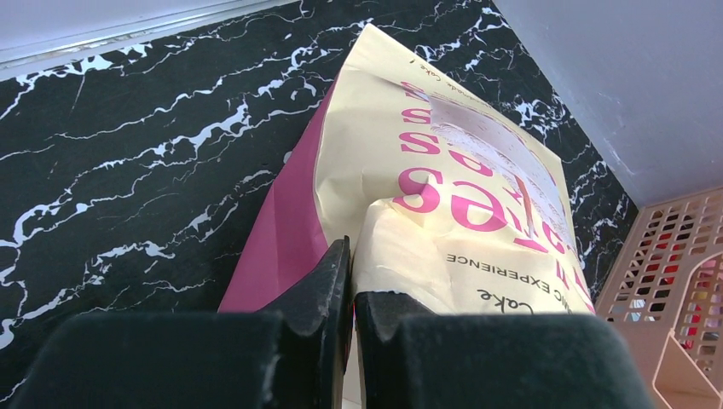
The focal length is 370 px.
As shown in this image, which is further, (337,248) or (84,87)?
(84,87)

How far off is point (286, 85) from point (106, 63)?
150mm

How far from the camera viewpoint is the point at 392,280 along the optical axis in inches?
4.26

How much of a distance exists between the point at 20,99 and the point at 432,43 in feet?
1.360

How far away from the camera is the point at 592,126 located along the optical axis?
1.801ft

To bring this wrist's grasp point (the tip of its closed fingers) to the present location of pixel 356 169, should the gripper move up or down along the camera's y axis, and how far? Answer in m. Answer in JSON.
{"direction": "up", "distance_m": 0.035}

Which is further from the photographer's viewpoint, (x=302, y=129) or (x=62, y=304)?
(x=302, y=129)

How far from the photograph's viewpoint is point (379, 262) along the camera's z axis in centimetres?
11.4

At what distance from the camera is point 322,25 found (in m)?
0.399

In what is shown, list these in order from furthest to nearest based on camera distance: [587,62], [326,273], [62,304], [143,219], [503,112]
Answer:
[587,62], [503,112], [143,219], [62,304], [326,273]

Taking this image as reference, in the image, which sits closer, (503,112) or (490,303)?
(490,303)

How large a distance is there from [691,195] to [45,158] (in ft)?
2.361

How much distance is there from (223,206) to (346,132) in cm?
16.5

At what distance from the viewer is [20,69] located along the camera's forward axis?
0.894 feet

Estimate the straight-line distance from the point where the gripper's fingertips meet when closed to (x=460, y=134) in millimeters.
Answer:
83

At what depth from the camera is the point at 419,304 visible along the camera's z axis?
0.089 m

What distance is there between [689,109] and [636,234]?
0.568 ft

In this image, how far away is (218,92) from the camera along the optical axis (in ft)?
1.075

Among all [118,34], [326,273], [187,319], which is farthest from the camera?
[118,34]

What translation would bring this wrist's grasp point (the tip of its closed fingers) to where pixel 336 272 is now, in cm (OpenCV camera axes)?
(-0.3, 0.0, -4.2)

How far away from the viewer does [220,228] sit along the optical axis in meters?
0.294

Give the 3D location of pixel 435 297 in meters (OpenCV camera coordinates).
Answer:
(0.024, 0.027, 0.111)

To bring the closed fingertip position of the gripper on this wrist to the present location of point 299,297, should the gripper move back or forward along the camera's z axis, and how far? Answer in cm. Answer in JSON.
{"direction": "back", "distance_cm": 5.7}

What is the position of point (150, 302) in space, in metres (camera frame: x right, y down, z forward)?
(-0.145, 0.067, 0.259)

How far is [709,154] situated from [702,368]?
27.6cm

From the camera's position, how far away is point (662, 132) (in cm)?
50.2

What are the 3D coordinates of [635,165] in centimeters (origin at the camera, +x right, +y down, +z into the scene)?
(41.9, -6.3, 54.4)
